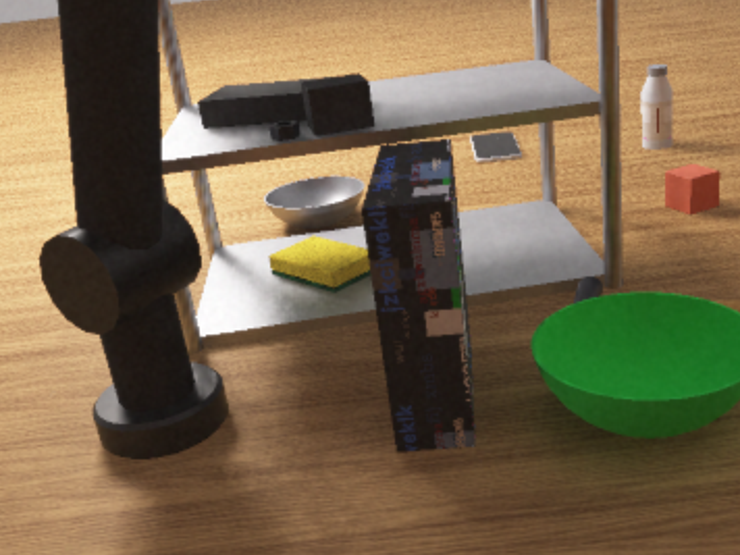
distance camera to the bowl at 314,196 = 1.315 m.
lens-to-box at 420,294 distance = 0.648 m.
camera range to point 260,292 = 1.018 m.
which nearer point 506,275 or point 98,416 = Point 98,416.
